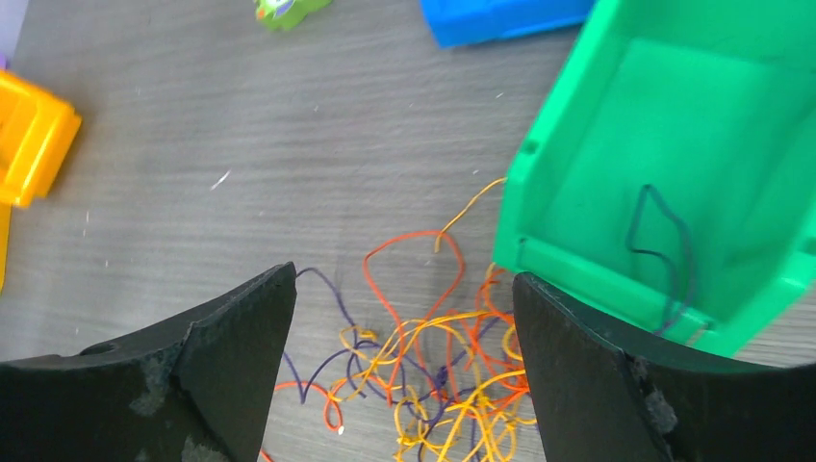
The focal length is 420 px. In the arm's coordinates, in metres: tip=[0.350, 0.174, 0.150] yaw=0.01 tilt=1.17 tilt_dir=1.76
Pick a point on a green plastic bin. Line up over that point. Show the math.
Green plastic bin: at (678, 113)
Going straight down, the gripper lands at: (486, 306)
Offset right in the image ≈ 0.124 m
Offset up in the image ≈ 0.111 m
Image right, in the arm's axes = (cos(yaw), sin(yaw)) = (cos(0.01), sin(0.01)) = (1.000, 0.010)
Image up, in the arm's axes = (-sin(yaw), cos(yaw)) = (-0.010, 1.000)
Move = offset right · image right + offset up · image up = 0.124 · (1.000, 0.010) + 0.111 · (-0.010, 1.000) = (0.123, 0.112) m
Goal = tip + move = (0.350, 0.174) + (0.123, 0.112) = (0.473, 0.286) m
Distance to move = √(0.123² + 0.112²) = 0.166 m
Lined up before the move (within 0.02 m)? 0.166 ≥ 0.02, so no
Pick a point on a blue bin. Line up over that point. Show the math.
Blue bin: at (466, 21)
Going straight down, the gripper lands at: (486, 306)
Offset right in the image ≈ 0.008 m, ignoring height (the point only appears left of the landing spot because of the viewpoint)
Offset up in the image ≈ 0.176 m
Image right, in the arm's axes = (cos(yaw), sin(yaw)) = (cos(0.01), sin(0.01)) = (1.000, 0.010)
Image up, in the arm's axes = (-sin(yaw), cos(yaw)) = (-0.010, 1.000)
Move = offset right · image right + offset up · image up = 0.008 · (1.000, 0.010) + 0.176 · (-0.010, 1.000) = (0.006, 0.176) m
Goal = tip + move = (0.350, 0.174) + (0.006, 0.176) = (0.356, 0.350) m
Distance to move = √(0.006² + 0.176²) = 0.176 m
Lined up before the move (within 0.02 m)? 0.176 ≥ 0.02, so no
